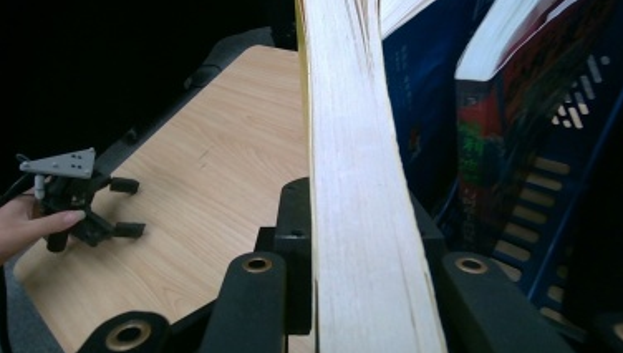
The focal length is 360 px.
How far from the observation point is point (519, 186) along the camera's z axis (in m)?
0.352

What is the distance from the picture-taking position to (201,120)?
2.150ft

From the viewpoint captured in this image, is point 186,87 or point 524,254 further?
point 186,87

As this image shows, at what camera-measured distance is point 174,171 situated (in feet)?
1.926

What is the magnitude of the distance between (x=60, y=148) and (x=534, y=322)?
67.95 inches

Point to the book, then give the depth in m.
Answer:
[358, 159], 0.085 m

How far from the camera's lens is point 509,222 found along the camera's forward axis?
0.376 meters

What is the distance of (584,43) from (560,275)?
0.203m

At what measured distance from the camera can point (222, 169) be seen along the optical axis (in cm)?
55.6

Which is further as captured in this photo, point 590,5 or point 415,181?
point 415,181

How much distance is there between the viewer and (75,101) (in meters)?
1.395

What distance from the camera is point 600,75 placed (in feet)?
1.032

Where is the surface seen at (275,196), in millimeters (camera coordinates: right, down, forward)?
(-49, 27, 493)

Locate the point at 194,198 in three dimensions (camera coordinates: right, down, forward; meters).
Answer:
(-0.174, 0.032, 0.536)

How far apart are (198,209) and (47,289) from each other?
243 millimetres

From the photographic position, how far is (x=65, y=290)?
0.496m

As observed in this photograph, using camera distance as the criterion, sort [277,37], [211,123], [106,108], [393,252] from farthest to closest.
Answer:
[277,37], [106,108], [211,123], [393,252]

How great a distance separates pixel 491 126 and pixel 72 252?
23.23 inches
